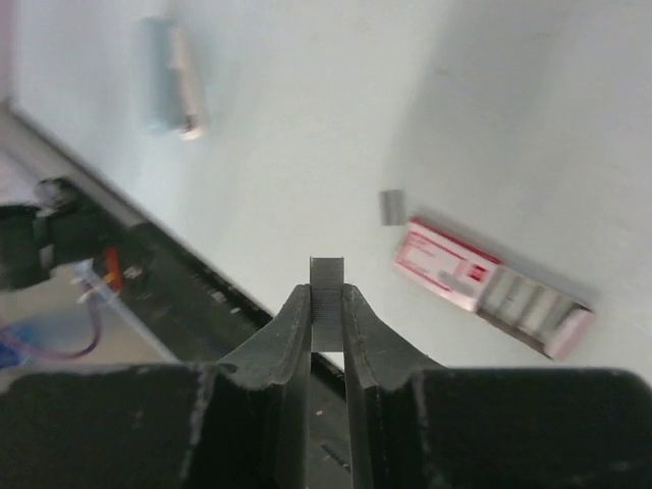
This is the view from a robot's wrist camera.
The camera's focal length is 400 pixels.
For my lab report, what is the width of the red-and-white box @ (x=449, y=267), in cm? approximately 4.1 cm
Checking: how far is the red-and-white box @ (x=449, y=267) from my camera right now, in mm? approximately 279 mm
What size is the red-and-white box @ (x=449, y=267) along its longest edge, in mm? approximately 65 mm
